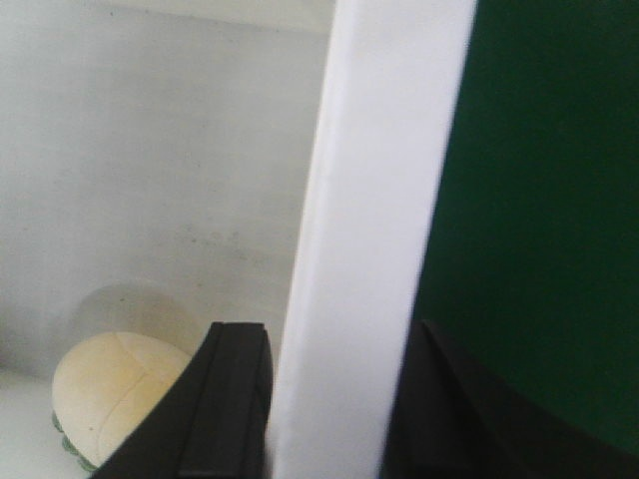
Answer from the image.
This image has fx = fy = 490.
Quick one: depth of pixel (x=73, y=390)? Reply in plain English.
About 25.7 centimeters.

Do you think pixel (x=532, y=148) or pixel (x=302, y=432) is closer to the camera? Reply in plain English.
Pixel (x=302, y=432) is in front.

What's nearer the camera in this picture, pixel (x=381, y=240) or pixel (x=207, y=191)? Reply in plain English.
Pixel (x=381, y=240) is nearer.

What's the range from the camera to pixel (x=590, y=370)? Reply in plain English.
30.0 centimeters from the camera.

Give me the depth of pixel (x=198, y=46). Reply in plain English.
It's roughly 29.8 centimeters from the lens.

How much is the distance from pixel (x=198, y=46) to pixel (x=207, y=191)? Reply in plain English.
Estimated: 8.7 centimeters.

